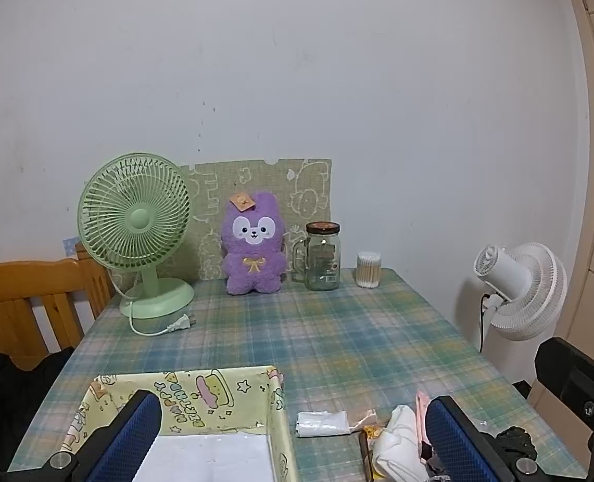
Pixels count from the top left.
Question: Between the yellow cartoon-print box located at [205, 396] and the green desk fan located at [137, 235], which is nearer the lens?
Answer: yellow cartoon-print box

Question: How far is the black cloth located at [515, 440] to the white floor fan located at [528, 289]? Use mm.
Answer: 616

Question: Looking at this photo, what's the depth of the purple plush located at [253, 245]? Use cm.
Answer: 66.6

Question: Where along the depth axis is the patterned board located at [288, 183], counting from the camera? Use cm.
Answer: 74.5

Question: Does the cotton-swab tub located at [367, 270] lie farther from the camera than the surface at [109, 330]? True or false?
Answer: true

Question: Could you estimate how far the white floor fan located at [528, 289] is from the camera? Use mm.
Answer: 689

